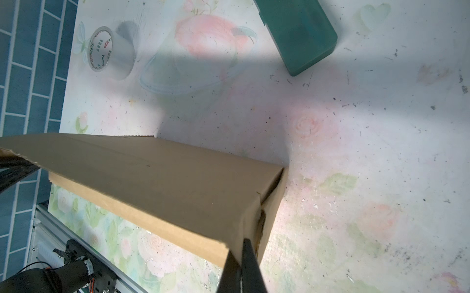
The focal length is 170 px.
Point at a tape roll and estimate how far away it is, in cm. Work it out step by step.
Location: (111, 54)
Opposite edges: (88, 44), (133, 61)
Size in the image = √((133 - 88)² + (61 - 44)²) = 48 px
Physical size ≈ 10.4 cm
Distance = focal length · physical size / size in the image = 170 · 10.4 / 48 = 36.8 cm
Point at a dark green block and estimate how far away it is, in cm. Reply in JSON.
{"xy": [296, 20], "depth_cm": 23.7}
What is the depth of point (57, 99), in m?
0.524
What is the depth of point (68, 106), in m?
0.482
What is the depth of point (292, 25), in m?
0.239
